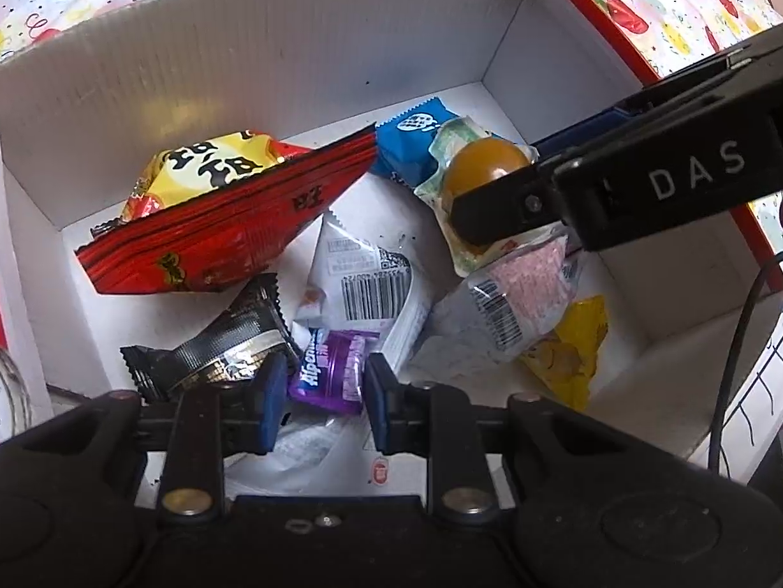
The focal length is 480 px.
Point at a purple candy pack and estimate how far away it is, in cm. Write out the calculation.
Location: (326, 382)
Opposite edges: (322, 407), (341, 330)
Apparent span = √((341 - 322)² + (407 - 330)²) = 79 px
True span ≈ 3.0 cm
Distance = focal length × true span / apparent span = 480 × 3.0 / 79 = 18.2 cm
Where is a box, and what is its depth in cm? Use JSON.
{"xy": [305, 50], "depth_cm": 20.4}
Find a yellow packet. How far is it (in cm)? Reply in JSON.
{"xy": [563, 359], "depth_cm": 20.0}
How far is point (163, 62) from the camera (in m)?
0.170
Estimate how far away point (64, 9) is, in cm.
28.2
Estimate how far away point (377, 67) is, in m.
0.236
